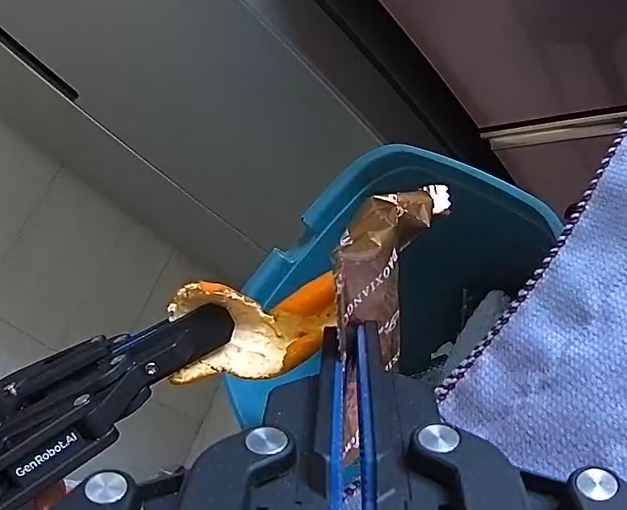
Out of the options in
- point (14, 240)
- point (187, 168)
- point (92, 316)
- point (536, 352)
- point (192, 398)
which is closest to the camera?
point (536, 352)

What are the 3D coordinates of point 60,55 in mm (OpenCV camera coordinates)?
(-393, -296, 668)

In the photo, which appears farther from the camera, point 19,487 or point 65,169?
point 65,169

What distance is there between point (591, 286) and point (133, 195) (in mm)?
1129

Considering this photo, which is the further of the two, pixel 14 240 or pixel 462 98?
pixel 14 240

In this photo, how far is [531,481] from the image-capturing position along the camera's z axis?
7.4 cm

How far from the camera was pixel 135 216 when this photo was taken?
128.3cm

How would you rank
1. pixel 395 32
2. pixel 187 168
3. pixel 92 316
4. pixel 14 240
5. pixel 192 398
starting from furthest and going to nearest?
pixel 192 398 → pixel 92 316 → pixel 14 240 → pixel 187 168 → pixel 395 32

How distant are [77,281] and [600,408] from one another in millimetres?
1295

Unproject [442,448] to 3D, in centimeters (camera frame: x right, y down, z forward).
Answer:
(2.1, 3.2, 7.8)

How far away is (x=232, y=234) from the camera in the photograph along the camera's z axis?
3.496 feet

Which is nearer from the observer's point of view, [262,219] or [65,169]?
[262,219]

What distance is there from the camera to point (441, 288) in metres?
0.40

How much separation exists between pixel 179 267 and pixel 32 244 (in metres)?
0.42

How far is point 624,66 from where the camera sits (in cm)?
42.8

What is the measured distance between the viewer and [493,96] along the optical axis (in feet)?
1.84

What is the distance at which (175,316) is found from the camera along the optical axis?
21.6 cm

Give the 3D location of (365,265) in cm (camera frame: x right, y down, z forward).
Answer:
(1.3, 0.3, 12.9)

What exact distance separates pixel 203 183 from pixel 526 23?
0.62m

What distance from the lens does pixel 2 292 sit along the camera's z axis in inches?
42.59

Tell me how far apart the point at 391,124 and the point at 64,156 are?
87.2 cm

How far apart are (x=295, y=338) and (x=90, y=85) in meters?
0.68

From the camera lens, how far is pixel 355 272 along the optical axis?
12.8 cm
